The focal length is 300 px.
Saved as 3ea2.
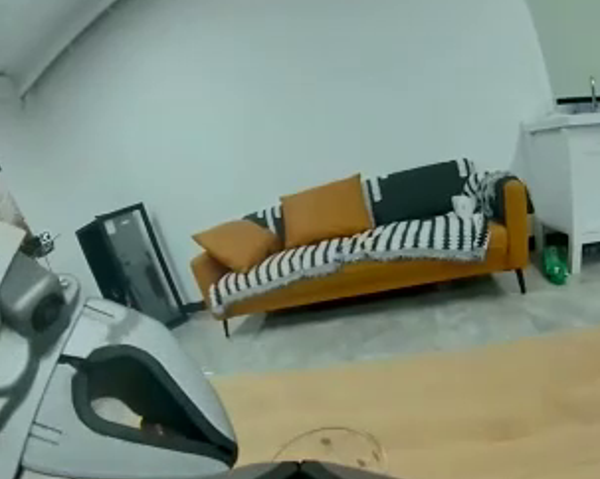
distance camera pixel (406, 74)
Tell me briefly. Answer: 1.70 m from the camera.
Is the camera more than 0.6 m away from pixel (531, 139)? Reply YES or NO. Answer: YES
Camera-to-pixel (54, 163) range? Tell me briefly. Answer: It's 2.62 m away.
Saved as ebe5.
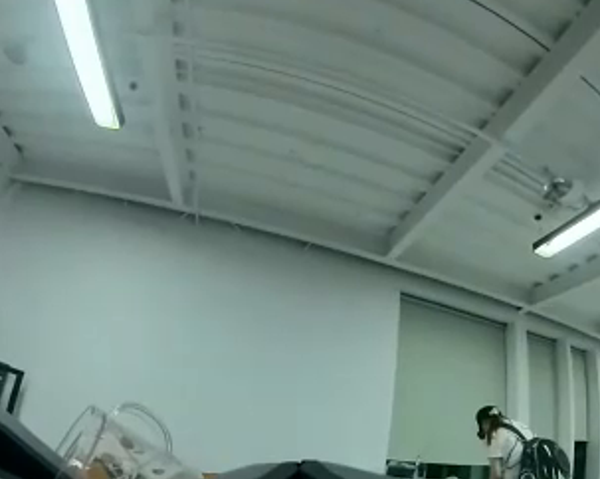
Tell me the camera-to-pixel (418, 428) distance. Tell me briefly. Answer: Depth: 2.18 m.
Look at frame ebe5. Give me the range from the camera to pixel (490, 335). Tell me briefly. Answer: It's about 2.83 m away.
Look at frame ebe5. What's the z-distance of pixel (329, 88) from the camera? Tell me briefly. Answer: Somewhere near 1.70 m.
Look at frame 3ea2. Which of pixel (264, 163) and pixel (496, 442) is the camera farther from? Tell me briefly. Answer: It's pixel (264, 163).
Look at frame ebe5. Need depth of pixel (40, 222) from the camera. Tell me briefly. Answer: Estimated at 2.41 m.
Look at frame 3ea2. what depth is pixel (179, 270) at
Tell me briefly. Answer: I'd estimate 2.45 m.
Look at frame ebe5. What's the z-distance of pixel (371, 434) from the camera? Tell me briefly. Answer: 1.95 m, roughly.
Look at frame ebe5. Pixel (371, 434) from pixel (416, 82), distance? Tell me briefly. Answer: About 2.40 m apart.
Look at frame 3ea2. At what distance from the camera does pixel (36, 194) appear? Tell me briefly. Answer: Estimated at 2.82 m.
